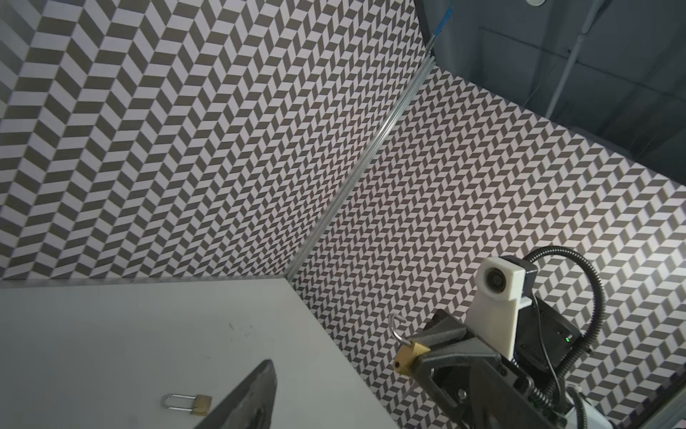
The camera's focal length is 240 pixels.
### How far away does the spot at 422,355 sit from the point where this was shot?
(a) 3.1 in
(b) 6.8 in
b

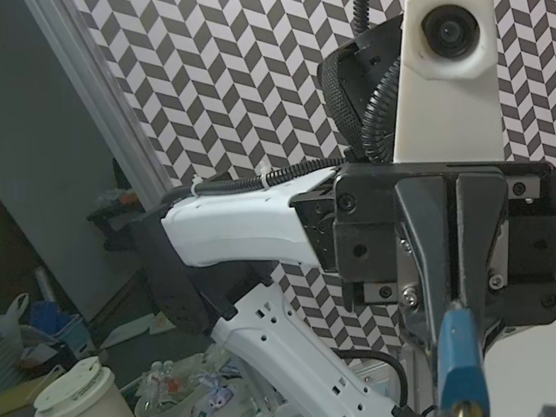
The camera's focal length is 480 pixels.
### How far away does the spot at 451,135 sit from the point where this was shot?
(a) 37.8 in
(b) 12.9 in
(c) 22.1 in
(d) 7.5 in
d

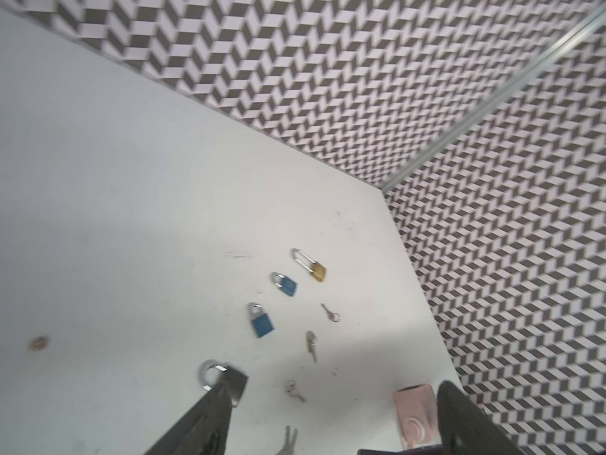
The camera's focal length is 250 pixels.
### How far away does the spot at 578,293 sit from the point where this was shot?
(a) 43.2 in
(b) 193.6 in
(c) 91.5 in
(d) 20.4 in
d

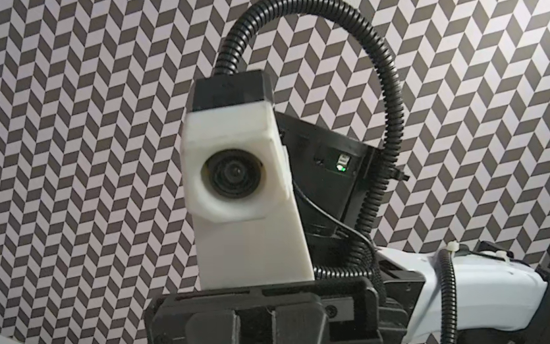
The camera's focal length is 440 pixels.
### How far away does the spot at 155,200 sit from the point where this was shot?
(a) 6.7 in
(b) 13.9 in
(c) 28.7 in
c

